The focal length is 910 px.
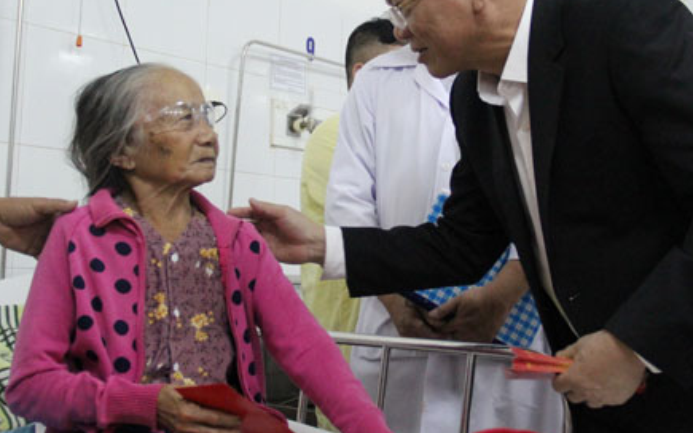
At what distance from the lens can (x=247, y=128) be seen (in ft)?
13.3

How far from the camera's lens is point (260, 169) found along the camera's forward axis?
4107mm

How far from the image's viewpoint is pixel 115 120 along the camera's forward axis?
6.13 ft

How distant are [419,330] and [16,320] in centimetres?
100

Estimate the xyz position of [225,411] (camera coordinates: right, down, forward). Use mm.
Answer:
(-198, 319, 1516)

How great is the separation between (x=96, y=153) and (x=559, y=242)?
95 centimetres

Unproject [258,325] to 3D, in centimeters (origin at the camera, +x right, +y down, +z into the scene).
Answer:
(-18, 22, 188)

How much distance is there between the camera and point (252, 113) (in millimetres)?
4081

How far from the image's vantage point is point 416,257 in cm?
206

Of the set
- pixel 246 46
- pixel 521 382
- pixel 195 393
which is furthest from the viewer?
pixel 246 46

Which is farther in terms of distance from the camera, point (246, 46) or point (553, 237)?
point (246, 46)

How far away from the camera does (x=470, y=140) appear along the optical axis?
1.90 meters

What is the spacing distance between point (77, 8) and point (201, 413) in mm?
2409

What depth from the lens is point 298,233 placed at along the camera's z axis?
2.08m

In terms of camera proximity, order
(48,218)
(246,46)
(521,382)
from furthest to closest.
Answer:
(246,46), (521,382), (48,218)

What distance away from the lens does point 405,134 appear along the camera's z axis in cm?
246

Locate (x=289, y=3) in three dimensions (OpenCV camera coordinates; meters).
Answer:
(-0.27, -1.00, 4.28)

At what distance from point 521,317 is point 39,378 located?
4.01 feet

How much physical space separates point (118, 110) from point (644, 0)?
104cm

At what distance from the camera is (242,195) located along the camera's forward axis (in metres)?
4.02

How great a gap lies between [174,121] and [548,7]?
0.77 metres

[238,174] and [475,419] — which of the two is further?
[238,174]

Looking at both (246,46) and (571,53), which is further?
(246,46)
